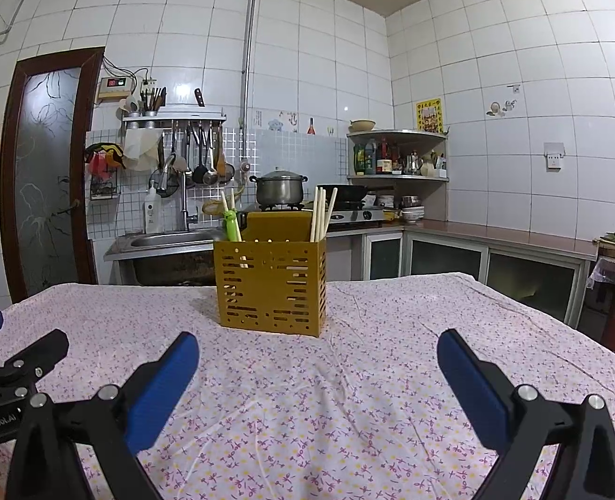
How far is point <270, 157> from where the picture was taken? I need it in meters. 1.764 meters from the camera.
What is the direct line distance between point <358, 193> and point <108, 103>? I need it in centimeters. They're about 156.5 centimeters apart.
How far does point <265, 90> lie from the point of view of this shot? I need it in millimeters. That's 1661 millimeters.
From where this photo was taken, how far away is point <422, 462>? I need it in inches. Looks like 6.4 inches.
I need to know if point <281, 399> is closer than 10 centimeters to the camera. no
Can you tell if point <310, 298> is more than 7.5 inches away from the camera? yes
